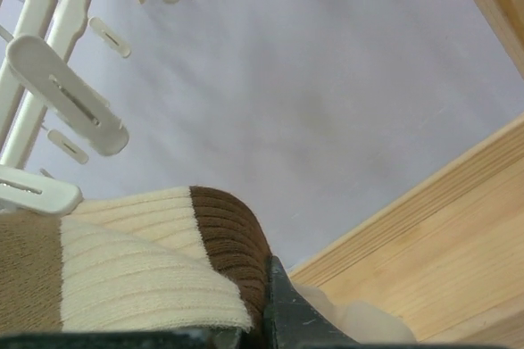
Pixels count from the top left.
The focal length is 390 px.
**Question:** need width of the white clip at pixel x=48, y=78
Measure in centimetres.
**Answer:** 1.6 cm

